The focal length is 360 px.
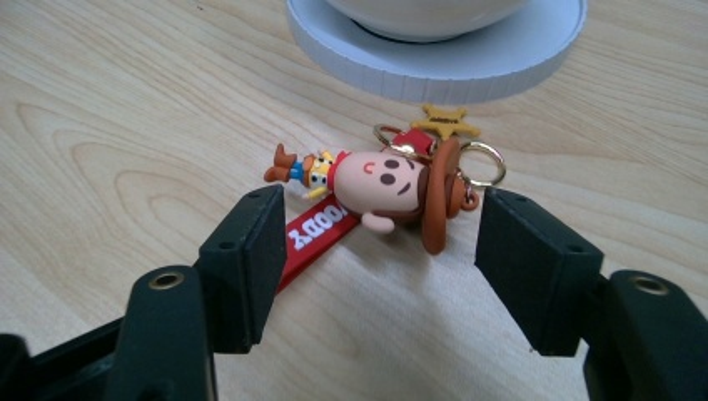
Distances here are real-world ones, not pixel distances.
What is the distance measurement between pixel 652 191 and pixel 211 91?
0.674 feet

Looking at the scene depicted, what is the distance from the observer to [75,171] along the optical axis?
0.16 meters

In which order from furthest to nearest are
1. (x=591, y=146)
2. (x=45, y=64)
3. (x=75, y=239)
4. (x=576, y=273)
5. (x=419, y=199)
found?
1. (x=45, y=64)
2. (x=591, y=146)
3. (x=75, y=239)
4. (x=419, y=199)
5. (x=576, y=273)

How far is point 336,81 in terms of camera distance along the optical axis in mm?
185

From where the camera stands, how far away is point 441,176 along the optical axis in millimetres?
113

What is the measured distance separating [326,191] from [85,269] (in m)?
0.09

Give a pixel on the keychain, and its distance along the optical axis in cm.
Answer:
(393, 184), 12.1 cm

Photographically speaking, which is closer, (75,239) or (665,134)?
(75,239)

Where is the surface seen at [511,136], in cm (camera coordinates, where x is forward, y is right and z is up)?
(16.6, 7.3, 2.9)

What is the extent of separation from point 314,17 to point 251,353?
16.4cm

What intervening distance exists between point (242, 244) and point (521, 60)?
0.16m

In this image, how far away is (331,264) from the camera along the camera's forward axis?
0.441 feet

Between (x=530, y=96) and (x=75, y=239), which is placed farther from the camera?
(x=530, y=96)

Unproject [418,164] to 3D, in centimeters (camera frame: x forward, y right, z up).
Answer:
(12.4, 2.2, 1.2)

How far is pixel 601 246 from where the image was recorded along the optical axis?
0.14 m

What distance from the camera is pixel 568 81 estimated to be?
0.18 m

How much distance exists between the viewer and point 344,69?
7.00 inches

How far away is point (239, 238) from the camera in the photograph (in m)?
0.07
